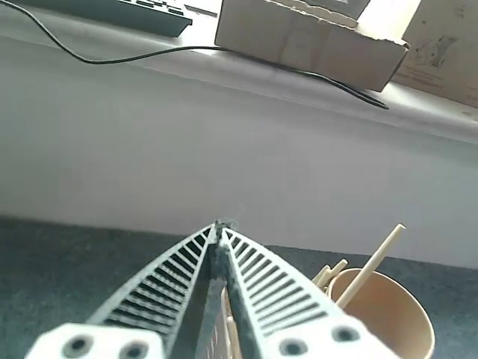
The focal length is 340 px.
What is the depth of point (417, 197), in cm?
48.8
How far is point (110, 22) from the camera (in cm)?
30.6
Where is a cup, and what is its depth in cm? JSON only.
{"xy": [390, 312], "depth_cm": 26.6}
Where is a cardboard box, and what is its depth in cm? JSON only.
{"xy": [297, 35], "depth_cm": 31.7}
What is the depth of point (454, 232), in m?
0.540
